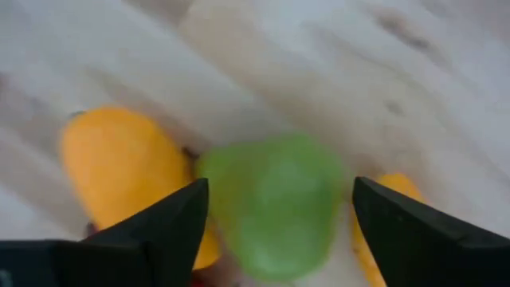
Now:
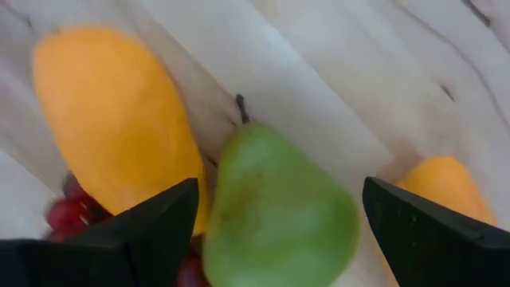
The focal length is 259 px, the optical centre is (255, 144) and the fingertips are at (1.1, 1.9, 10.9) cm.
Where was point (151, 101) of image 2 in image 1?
[156, 164]
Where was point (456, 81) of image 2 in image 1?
[402, 100]
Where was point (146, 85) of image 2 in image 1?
[150, 150]
